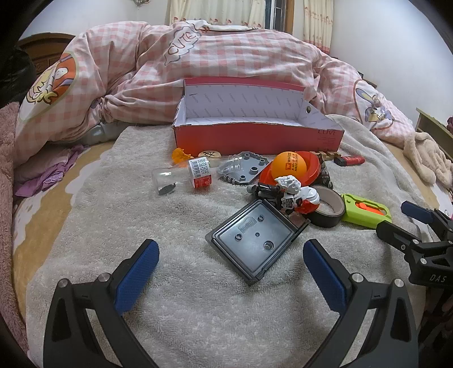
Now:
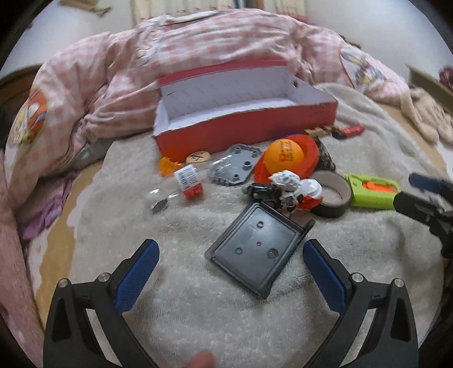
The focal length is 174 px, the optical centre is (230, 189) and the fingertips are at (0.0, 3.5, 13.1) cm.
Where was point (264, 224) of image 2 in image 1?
[264, 218]
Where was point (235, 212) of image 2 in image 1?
[238, 207]
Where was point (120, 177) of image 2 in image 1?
[130, 158]
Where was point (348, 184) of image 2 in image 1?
[342, 201]
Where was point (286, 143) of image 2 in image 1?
[293, 155]
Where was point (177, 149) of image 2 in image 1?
[191, 144]
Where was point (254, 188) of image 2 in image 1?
[259, 187]
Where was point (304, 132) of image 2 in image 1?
[309, 152]
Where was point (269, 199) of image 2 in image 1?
[271, 199]
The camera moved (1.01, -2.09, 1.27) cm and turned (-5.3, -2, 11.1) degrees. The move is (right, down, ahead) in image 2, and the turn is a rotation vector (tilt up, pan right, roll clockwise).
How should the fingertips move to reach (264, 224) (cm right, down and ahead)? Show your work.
Match in image 1: (264, 218)
Lens distortion: small
Corrected for the turn = (264, 218) rotated by (5.3, 2, -11.1) degrees = (273, 194)
Disparity in y = 194 - 224 = -30 px
Pixels from centre = 194 - 189 = 5 px
Depth = (focal length * move down - pixels from centre * move ahead) / disparity = (174 * (-2.09) - 5 * 1.27) / (-30) = (-363.66 - 6.35) / (-30) = -370.01 / (-30) = 12.3 cm
Right of the camera = (x - centre x) * depth / focal length = (264 - 230) * 12.3 / 174 = 2.4 cm
Down from the camera = (y - centre y) * depth / focal length = (224 - 189) * 12.3 / 174 = 2.5 cm
Offset = (right, down, depth) - fingertips = (2.4, 2.5, 12.3) - (0.0, 3.5, 13.1) = (2.4, -1.0, -0.8) cm
Between the fingers? maybe
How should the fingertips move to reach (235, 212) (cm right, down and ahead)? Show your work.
Match in image 1: (238, 207)
Lens distortion: small
Corrected for the turn = (238, 207) rotated by (5.3, 2, -11.1) degrees = (246, 189)
Disparity in y = 189 - 212 = -23 px
Pixels from centre = 189 - 189 = 0 px
Depth = (focal length * move down - pixels from centre * move ahead) / disparity = (174 * (-2.09) - 0 * 1.27) / (-23) = (-363.66 - 0) / (-23) = -363.66 / (-23) = 15.8 cm
Right of the camera = (x - centre x) * depth / focal length = (235 - 230) * 15.8 / 174 = 0.5 cm
Down from the camera = (y - centre y) * depth / focal length = (212 - 189) * 15.8 / 174 = 2.1 cm
Offset = (right, down, depth) - fingertips = (0.5, 2.1, 15.8) - (0.0, 3.5, 13.1) = (0.5, -1.4, 2.7) cm
Between the fingers? no
